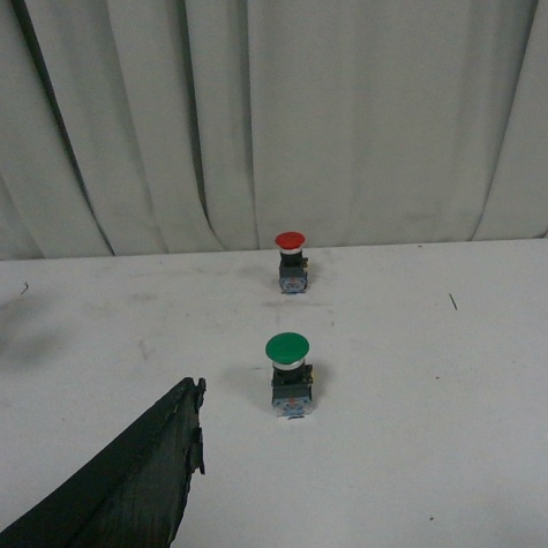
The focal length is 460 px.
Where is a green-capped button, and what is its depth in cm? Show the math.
Pixel: (286, 348)
Opposite edges: (265, 348), (308, 348)
Size in pixels = 308 − 265 = 43 px
Real size ≈ 3.7 cm
Distance = focal length × real size / size in pixels = 460 × 3.7 / 43 = 39.6 cm
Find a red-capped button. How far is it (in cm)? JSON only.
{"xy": [288, 241], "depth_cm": 58.3}
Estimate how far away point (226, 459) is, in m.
0.392
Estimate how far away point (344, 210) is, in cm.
67.7
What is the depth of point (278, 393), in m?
0.412
